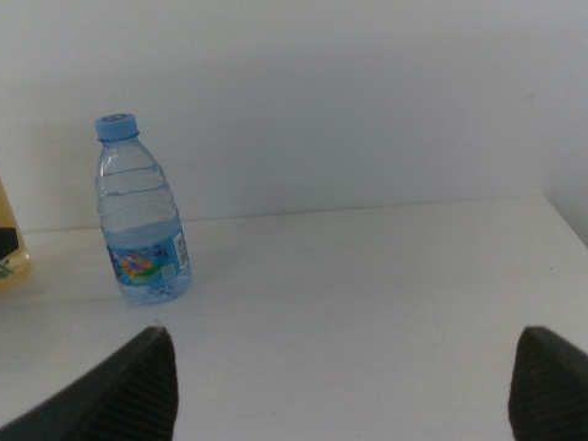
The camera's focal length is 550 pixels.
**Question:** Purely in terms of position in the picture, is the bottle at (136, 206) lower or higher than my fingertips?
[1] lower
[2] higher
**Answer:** 2

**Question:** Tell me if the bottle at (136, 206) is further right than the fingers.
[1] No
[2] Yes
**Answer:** 1

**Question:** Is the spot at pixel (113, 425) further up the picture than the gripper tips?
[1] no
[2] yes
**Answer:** 1

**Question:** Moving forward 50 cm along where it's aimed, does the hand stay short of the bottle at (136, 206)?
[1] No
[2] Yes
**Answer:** 1

